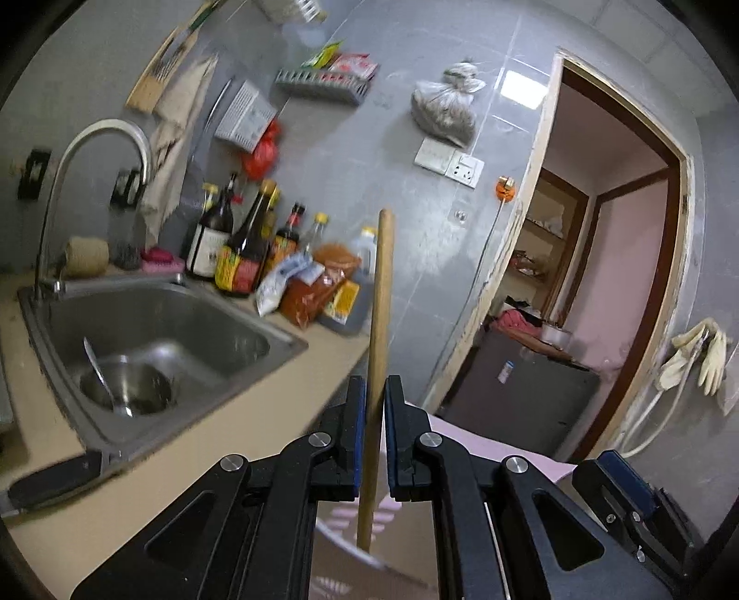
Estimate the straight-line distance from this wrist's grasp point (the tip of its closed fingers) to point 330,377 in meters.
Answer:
0.310

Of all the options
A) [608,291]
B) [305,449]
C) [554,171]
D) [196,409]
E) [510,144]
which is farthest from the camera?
[554,171]

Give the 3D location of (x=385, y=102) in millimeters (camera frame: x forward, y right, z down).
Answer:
(630, 40, -579)

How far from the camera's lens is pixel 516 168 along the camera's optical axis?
0.607 meters

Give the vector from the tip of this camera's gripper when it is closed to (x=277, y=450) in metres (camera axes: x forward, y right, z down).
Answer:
(0.102, -0.087, 0.095)

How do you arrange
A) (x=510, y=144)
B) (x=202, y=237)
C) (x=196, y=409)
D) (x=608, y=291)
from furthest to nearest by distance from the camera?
(x=608, y=291)
(x=510, y=144)
(x=202, y=237)
(x=196, y=409)

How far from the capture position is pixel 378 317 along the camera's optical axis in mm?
119

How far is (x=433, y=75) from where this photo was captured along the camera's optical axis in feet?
1.945

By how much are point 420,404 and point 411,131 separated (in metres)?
0.733

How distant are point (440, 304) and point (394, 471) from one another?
64.2cm

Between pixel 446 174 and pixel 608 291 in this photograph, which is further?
pixel 608 291

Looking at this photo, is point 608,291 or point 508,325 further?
point 508,325

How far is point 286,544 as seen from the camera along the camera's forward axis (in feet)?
0.134

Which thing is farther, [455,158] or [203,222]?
[455,158]

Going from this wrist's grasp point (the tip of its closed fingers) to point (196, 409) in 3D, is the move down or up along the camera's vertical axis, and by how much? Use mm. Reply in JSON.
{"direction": "down", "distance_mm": 60}

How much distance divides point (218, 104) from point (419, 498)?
0.755 meters

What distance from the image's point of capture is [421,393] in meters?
0.728

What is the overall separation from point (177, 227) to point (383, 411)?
0.672 meters

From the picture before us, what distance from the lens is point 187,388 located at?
0.425 meters

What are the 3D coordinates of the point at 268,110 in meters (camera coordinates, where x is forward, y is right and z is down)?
(0.543, -0.258, -0.505)

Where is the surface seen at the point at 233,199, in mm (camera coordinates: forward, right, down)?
(594, -337, -274)

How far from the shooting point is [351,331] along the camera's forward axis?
2.121 ft

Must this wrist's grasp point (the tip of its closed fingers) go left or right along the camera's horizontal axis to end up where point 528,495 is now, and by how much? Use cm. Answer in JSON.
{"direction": "right", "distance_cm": 3.8}

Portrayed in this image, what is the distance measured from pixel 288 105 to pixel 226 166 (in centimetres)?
28.9

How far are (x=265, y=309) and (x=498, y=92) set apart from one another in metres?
0.857

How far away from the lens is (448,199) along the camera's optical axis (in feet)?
2.120

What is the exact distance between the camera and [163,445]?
16.5 cm
